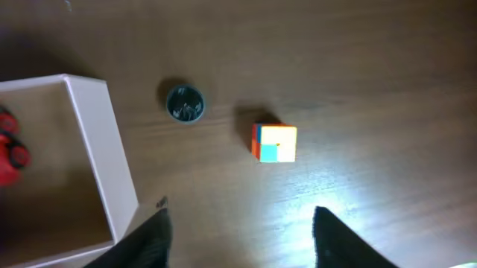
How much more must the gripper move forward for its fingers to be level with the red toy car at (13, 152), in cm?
18.9 centimetres
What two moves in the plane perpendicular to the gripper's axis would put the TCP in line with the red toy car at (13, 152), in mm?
left: 280 millimetres / down: 75 millimetres
